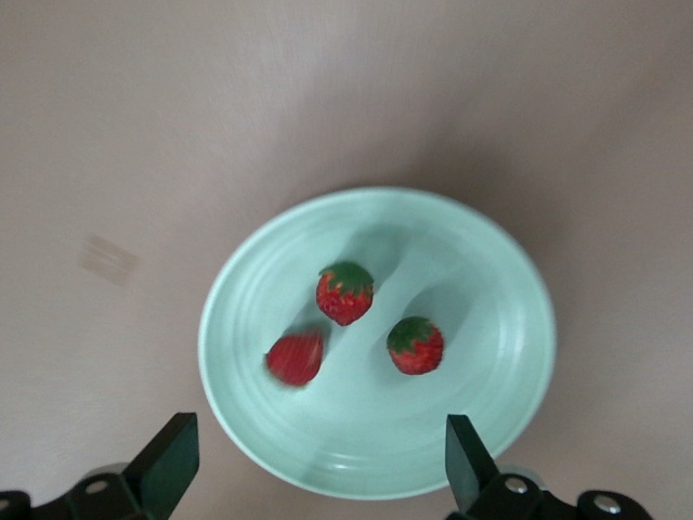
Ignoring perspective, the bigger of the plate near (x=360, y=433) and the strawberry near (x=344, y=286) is the plate.
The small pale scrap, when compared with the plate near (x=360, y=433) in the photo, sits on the left.
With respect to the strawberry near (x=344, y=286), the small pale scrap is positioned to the left in the frame.
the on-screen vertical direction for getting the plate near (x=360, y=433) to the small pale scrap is up
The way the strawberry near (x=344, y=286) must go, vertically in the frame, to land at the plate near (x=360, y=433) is down.
